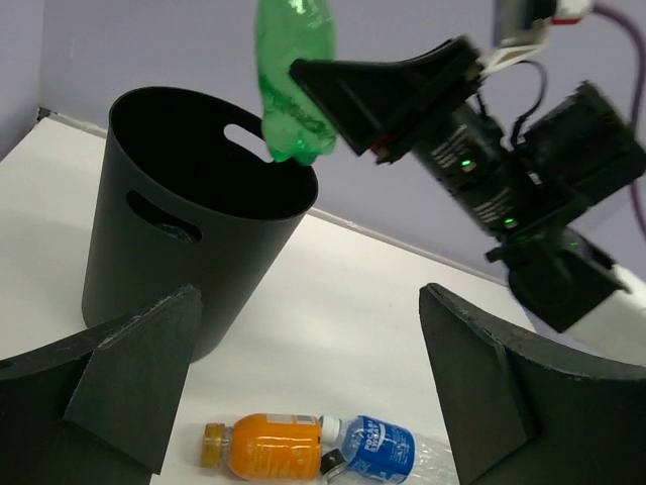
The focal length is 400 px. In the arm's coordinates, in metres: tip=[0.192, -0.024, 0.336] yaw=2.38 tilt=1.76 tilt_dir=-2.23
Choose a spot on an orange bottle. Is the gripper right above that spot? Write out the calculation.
Orange bottle: at (265, 447)
Going straight down, the gripper lands: below the picture
Error right in the picture ≈ 0.086 m
Error up in the picture ≈ 0.072 m
Picture right, in the arm's axes = (cos(yaw), sin(yaw)) = (cos(2.38), sin(2.38)) = (-0.724, 0.690)
Picture up, in the arm's axes = (-sin(yaw), cos(yaw)) = (-0.690, -0.724)
Move = error right * picture right + error up * picture up = 0.086 * (-0.724, 0.690) + 0.072 * (-0.690, -0.724) = (-0.112, 0.007) m
New position = tip + move = (0.192, -0.024) + (-0.112, 0.007) = (0.080, -0.017) m
Length of the move = sqrt((-0.112)^2 + 0.007^2) = 0.112 m
Lined up (within 0.02 m)? 0.112 >= 0.02, so no
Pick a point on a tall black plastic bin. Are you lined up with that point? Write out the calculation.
Tall black plastic bin: at (196, 211)
Going straight down, the gripper lands: below the picture
Error right in the picture ≈ -0.054 m
Error up in the picture ≈ 0.139 m
Picture right, in the arm's axes = (cos(yaw), sin(yaw)) = (cos(2.38), sin(2.38)) = (-0.724, 0.690)
Picture up, in the arm's axes = (-sin(yaw), cos(yaw)) = (-0.690, -0.724)
Move = error right * picture right + error up * picture up = -0.054 * (-0.724, 0.690) + 0.139 * (-0.690, -0.724) = (-0.057, -0.138) m
New position = tip + move = (0.192, -0.024) + (-0.057, -0.138) = (0.135, -0.162) m
Length of the move = sqrt((-0.057)^2 + (-0.138)^2) = 0.149 m
Lined up (within 0.02 m)? 0.149 >= 0.02, so no
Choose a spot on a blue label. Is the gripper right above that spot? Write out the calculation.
Blue label: at (385, 459)
Going straight down, the gripper lands: below the picture
Error right in the picture ≈ 0.231 m
Error up in the picture ≈ 0.093 m
Picture right, in the arm's axes = (cos(yaw), sin(yaw)) = (cos(2.38), sin(2.38)) = (-0.724, 0.690)
Picture up, in the arm's axes = (-sin(yaw), cos(yaw)) = (-0.690, -0.724)
Move = error right * picture right + error up * picture up = 0.231 * (-0.724, 0.690) + 0.093 * (-0.690, -0.724) = (-0.231, 0.092) m
New position = tip + move = (0.192, -0.024) + (-0.231, 0.092) = (-0.039, 0.068) m
Length of the move = sqrt((-0.231)^2 + 0.092^2) = 0.249 m
Lined up (within 0.02 m)? 0.249 >= 0.02, so no
